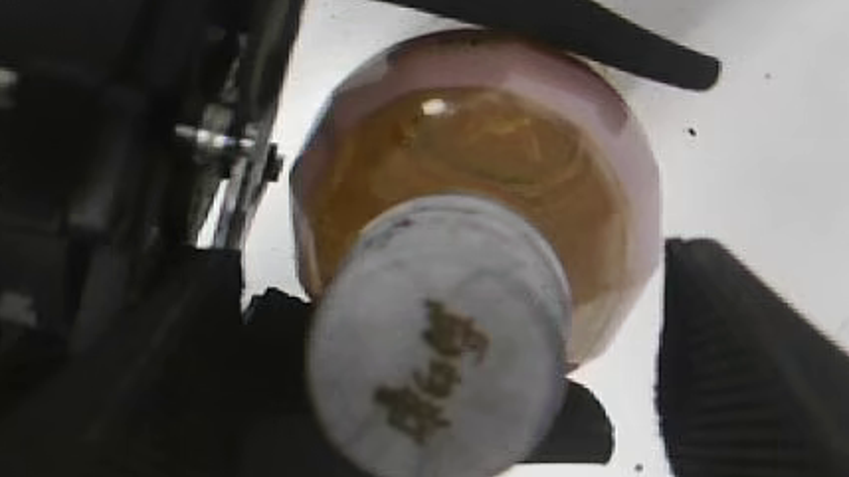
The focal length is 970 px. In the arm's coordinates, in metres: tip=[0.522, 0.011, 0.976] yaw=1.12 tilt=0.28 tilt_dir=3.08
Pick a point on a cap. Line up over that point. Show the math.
Cap: at (436, 365)
Where the gripper would land: (457, 317)
Error right in the picture ≈ -0.001 m
Error up in the picture ≈ 0.002 m
Picture right, in the arm's axes = (cos(yaw), sin(yaw)) = (cos(1.12), sin(1.12)) = (0.436, 0.900)
Picture up, in the arm's axes = (-sin(yaw), cos(yaw)) = (-0.900, 0.436)
Move = error right * picture right + error up * picture up = -0.001 * (0.436, 0.900) + 0.002 * (-0.900, 0.436) = (-0.002, 0.000) m
Target = tip + move = (0.522, 0.011) + (-0.002, 0.000) = (0.520, 0.011) m
Distance to move = sqrt((-0.002)^2 + 0.000^2) = 0.002 m
Lined up before moving (within 0.02 m)? 0.002 < 0.02, so yes
